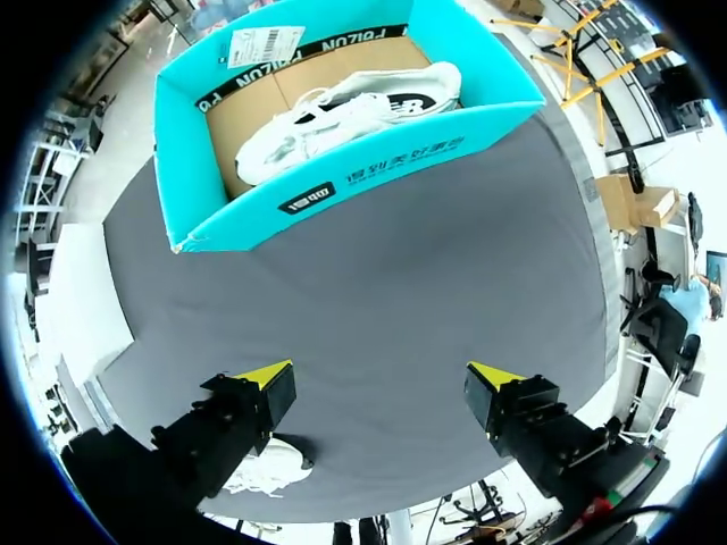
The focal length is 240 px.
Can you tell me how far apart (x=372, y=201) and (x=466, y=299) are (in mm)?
194

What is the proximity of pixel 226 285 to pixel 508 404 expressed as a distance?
0.36 metres

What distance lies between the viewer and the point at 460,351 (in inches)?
13.62

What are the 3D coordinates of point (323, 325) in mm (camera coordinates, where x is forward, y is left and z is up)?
(322, 80, -64)

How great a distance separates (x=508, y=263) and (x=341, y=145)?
303 millimetres

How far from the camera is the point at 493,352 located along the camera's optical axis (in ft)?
1.16

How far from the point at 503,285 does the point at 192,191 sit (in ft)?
1.46

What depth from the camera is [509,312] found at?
346 mm

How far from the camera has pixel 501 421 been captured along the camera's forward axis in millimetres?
68

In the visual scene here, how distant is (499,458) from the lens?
395 mm

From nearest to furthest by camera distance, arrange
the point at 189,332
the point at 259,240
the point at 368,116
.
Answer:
1. the point at 368,116
2. the point at 259,240
3. the point at 189,332

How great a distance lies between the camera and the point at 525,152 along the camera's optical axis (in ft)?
1.04

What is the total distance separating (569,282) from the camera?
35.4 centimetres

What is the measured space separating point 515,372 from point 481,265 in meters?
0.22

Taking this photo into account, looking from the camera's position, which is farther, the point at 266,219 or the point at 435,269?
the point at 435,269

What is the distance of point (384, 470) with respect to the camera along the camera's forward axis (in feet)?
1.20

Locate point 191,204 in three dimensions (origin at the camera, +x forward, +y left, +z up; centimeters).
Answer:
(18.6, 20.2, 8.0)

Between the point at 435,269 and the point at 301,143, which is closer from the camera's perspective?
the point at 301,143

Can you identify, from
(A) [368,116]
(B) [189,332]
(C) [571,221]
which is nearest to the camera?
(A) [368,116]

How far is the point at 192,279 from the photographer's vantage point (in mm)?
295

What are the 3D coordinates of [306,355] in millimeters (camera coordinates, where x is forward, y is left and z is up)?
(325, 109, -112)

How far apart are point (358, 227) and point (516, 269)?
0.25m
